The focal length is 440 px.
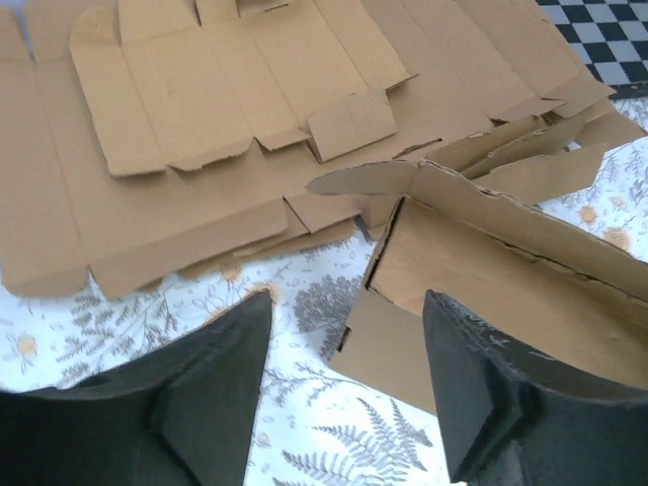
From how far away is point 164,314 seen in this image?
0.380 metres

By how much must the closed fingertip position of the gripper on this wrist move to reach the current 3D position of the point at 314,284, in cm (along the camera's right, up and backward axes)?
(-1.6, -1.7, -25.0)

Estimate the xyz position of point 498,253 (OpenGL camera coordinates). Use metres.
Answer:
(0.090, -0.005, -0.219)

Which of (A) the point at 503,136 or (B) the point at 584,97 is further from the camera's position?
(B) the point at 584,97

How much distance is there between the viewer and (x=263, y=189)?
16.94 inches

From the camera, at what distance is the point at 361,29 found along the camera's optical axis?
0.507 m

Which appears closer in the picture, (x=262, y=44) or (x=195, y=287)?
(x=195, y=287)

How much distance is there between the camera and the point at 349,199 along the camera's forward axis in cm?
41.3

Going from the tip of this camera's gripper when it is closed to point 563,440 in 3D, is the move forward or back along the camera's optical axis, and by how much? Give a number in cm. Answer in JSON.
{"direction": "back", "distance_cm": 9.6}

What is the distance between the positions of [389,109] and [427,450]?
1.050 ft

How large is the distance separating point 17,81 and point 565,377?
55.7cm

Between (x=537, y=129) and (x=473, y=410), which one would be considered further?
(x=537, y=129)

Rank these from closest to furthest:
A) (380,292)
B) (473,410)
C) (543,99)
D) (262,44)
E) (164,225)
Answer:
(473,410) < (380,292) < (164,225) < (543,99) < (262,44)

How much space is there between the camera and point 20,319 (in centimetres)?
37.3

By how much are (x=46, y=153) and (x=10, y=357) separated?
0.624 ft

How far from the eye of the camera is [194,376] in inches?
3.33

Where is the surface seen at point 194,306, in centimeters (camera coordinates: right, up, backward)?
(-11.1, -5.5, -38.5)

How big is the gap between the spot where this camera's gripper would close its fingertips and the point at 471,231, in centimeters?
10.5

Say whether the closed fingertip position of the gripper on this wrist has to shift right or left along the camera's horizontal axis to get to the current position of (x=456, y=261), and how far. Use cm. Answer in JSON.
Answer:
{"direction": "right", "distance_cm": 5.8}

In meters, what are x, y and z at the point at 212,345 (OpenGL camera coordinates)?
(-0.024, -0.022, -0.096)

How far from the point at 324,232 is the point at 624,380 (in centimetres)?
26.4

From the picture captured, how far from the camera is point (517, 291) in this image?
0.210 m

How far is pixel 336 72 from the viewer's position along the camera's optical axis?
0.492 metres

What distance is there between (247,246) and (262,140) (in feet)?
0.411

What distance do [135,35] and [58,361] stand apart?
35.0 centimetres

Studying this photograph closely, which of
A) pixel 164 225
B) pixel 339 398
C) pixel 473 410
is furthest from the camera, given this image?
pixel 164 225

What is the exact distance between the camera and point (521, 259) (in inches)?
8.57
